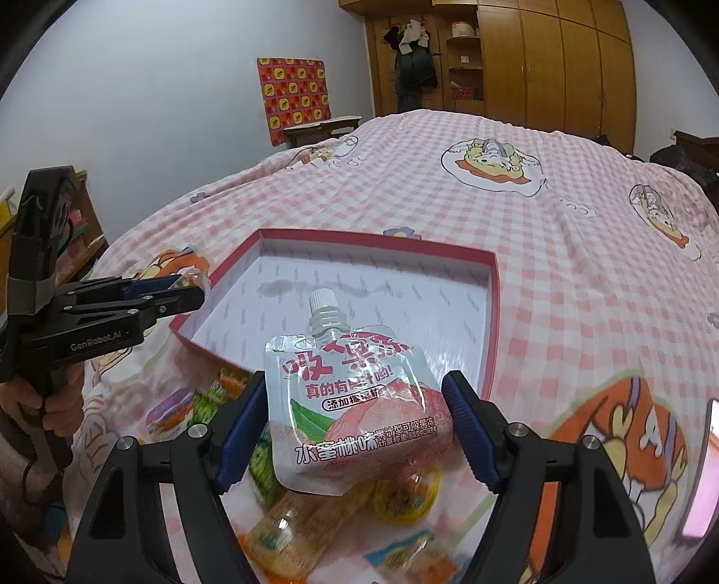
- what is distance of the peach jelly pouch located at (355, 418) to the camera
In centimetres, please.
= 9.0
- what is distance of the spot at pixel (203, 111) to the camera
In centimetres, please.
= 123.7
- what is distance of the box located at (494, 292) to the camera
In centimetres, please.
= 21.1
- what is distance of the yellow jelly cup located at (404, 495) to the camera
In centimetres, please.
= 13.1
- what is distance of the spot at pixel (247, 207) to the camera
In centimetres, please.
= 47.4
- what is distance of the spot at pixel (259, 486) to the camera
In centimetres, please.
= 13.1
